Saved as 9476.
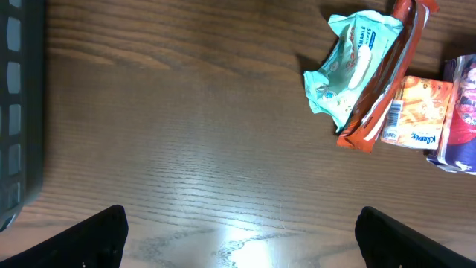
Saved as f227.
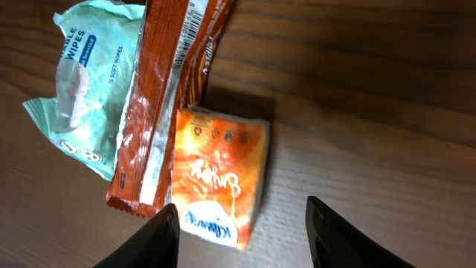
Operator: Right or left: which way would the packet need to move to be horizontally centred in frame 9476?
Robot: Left
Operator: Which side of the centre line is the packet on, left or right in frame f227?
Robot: Left
